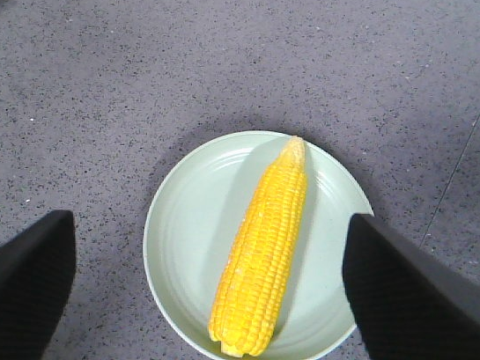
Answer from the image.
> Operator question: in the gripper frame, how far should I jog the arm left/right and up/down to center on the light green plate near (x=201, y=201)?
0.9cm left, then 13.2cm down.
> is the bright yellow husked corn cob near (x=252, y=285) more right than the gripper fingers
Yes.
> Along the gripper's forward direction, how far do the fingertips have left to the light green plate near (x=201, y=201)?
25.1cm.
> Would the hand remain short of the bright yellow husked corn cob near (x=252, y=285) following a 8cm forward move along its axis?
Yes.
